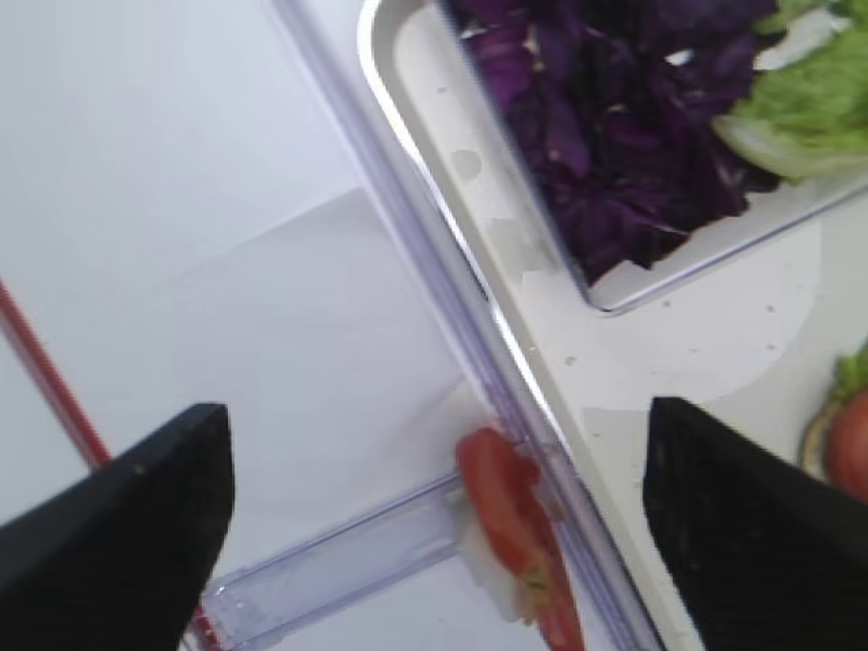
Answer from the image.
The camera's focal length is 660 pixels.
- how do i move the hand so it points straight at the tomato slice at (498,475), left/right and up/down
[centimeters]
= 2.3 right, 7.9 down
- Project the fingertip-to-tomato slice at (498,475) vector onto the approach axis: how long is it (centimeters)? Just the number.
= 9.7
